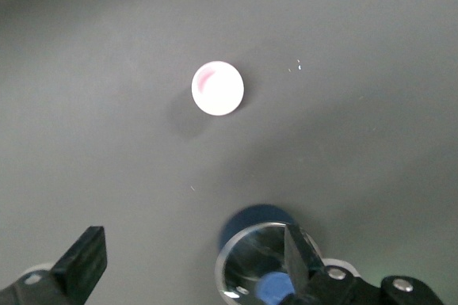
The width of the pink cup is 0.077m.
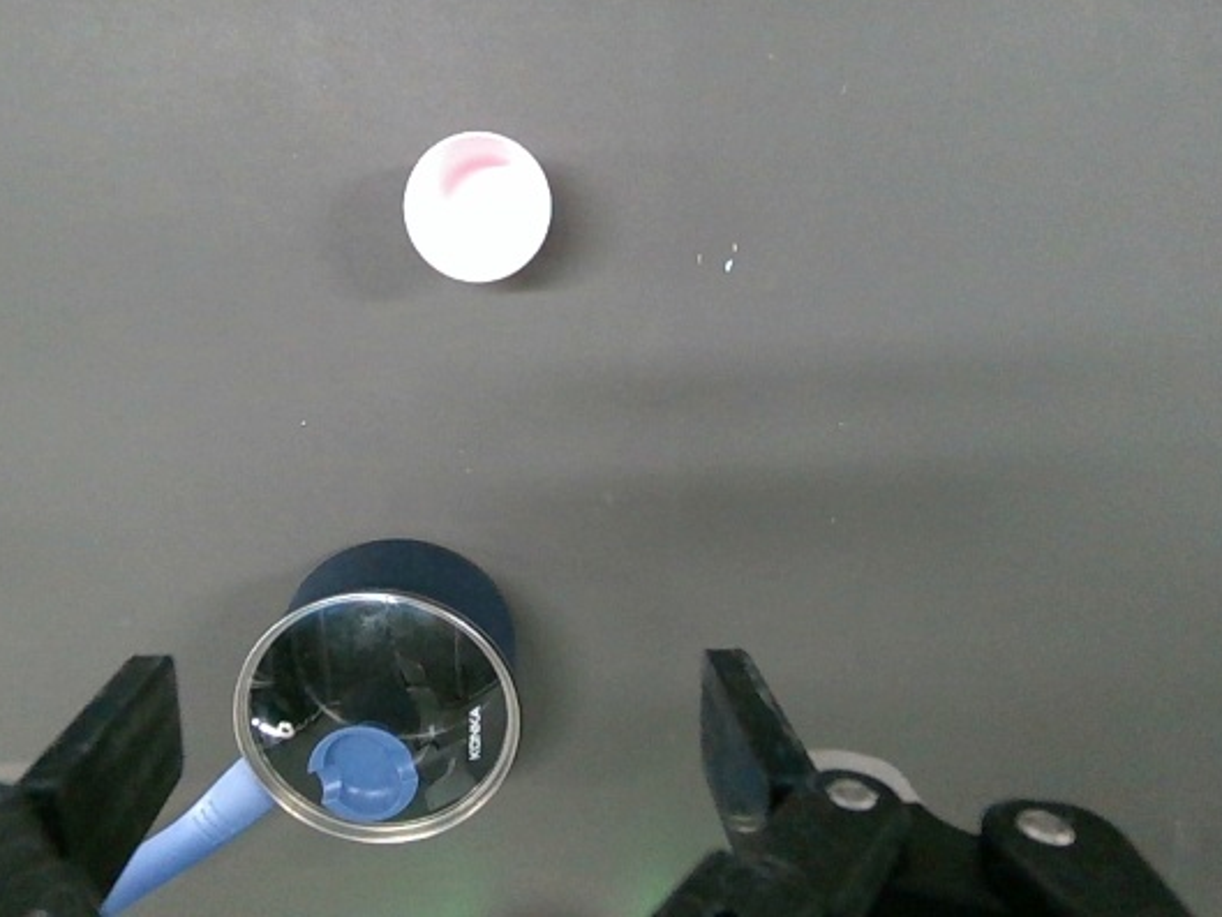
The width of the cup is 0.077m.
